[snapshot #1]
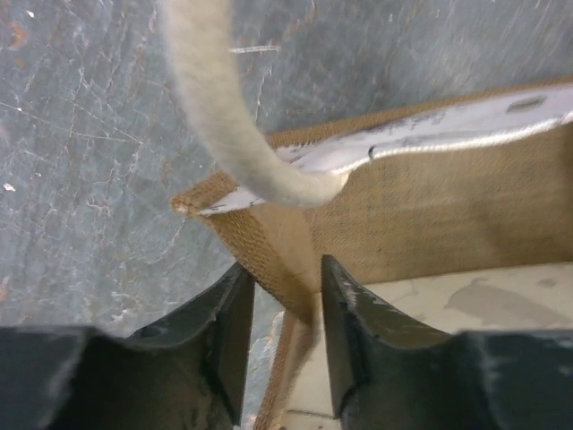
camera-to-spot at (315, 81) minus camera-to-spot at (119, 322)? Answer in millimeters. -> -87 mm
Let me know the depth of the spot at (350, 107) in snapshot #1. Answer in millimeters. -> 245 mm
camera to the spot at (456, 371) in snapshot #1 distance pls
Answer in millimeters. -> 33 mm
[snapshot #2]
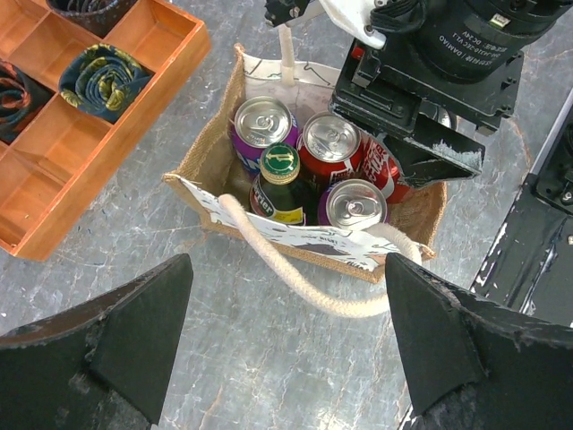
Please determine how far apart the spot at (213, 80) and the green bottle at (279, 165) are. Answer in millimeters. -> 285 mm
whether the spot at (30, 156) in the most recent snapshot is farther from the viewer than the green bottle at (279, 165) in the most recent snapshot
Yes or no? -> Yes
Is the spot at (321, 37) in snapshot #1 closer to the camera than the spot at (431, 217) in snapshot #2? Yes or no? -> Yes
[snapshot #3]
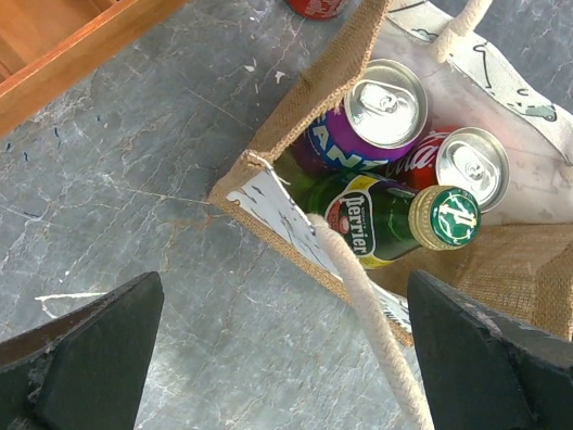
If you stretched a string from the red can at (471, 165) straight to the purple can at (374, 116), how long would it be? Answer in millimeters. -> 70 mm
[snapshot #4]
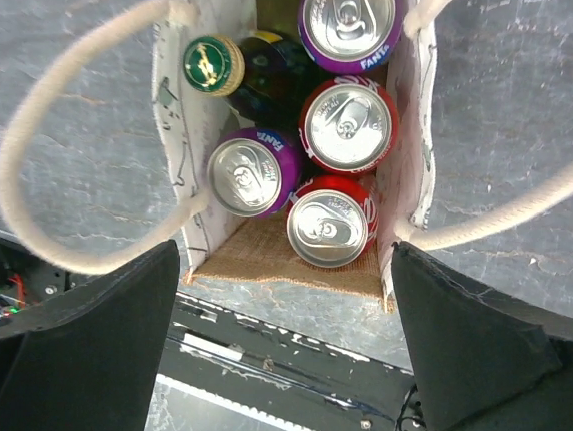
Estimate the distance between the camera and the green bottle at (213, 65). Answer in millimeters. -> 178 mm
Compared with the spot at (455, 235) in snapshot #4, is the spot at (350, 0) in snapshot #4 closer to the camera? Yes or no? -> No
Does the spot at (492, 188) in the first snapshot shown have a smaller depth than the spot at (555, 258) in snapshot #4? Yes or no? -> Yes
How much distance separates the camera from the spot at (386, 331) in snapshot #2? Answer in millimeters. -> 393 mm
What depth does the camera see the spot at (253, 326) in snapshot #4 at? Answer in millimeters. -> 431 mm
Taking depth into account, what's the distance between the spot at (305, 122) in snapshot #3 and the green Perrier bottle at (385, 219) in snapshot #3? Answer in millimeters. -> 64 mm
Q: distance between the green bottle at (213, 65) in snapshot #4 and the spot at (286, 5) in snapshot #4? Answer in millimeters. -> 186 mm
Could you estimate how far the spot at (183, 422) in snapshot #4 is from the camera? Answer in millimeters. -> 485 mm
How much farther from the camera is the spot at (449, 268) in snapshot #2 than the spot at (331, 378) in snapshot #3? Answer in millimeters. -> 58 mm
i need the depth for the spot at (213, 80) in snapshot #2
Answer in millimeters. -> 466 mm
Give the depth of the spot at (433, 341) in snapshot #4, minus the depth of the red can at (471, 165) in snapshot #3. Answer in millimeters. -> -157 mm
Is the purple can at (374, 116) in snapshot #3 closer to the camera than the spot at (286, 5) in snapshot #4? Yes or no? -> Yes
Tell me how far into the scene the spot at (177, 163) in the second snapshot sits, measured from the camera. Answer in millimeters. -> 438 mm
